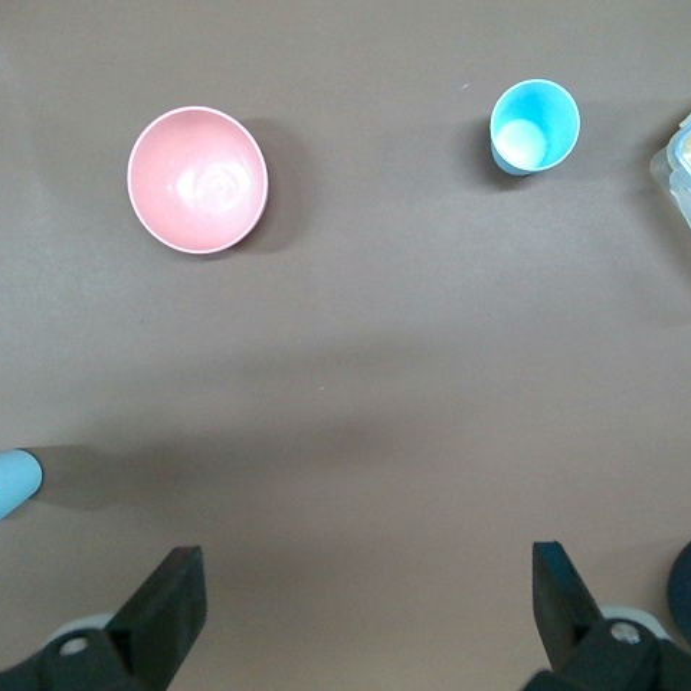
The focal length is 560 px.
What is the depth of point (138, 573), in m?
0.631
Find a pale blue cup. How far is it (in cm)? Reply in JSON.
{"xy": [537, 115], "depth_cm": 53.2}
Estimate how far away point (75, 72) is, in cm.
56.1
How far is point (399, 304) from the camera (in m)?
0.579
